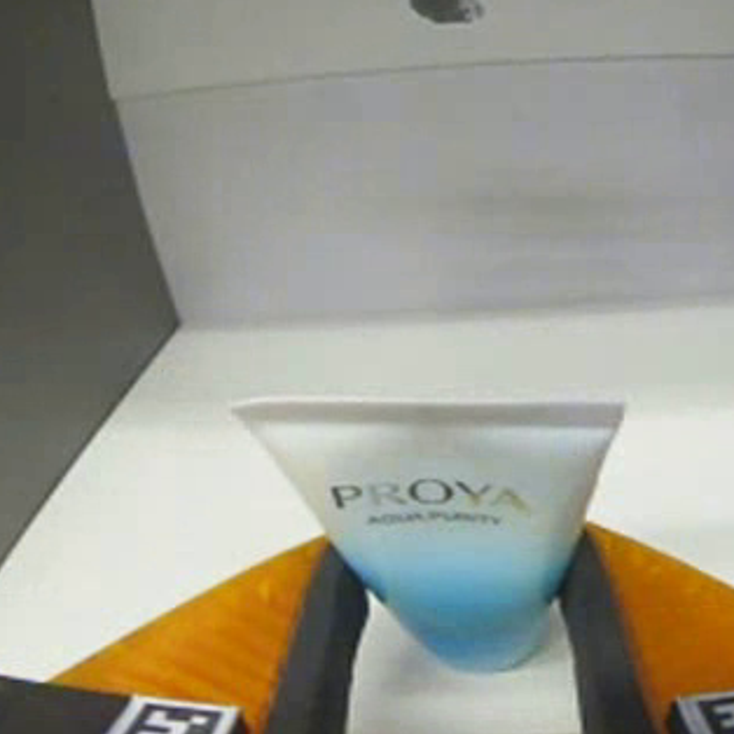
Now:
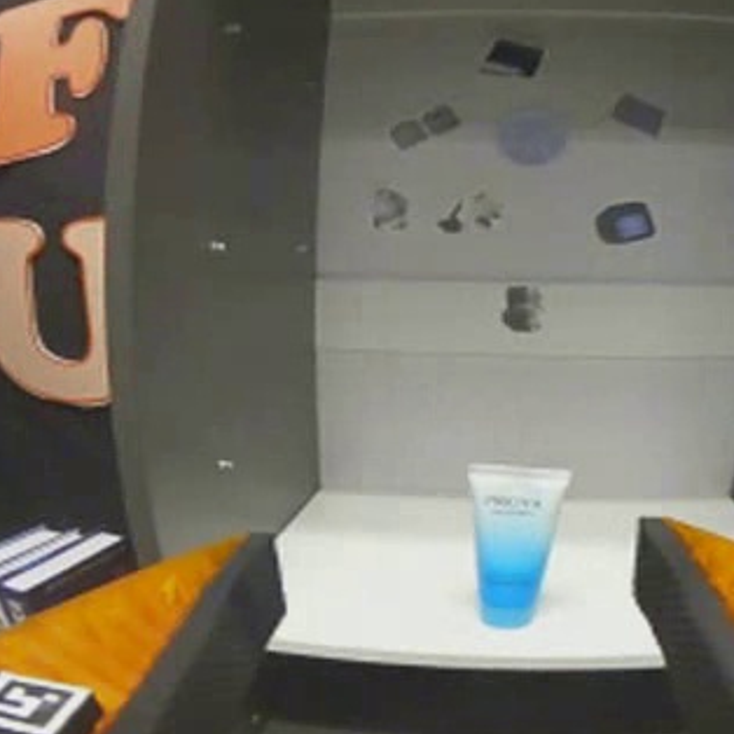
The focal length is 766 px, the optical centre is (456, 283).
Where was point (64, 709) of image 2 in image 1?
on the gripper
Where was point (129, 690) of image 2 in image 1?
on the gripper
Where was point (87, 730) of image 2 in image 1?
on the gripper
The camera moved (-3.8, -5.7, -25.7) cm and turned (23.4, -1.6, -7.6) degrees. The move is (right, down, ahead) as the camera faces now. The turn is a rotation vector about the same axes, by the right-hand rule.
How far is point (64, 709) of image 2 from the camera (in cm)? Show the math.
In image 1: it moves with the camera, so can't triangulate
Depth ≈ 7.2 cm
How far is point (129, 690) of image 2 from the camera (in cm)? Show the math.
In image 1: it moves with the camera, so can't triangulate
Depth ≈ 8.6 cm
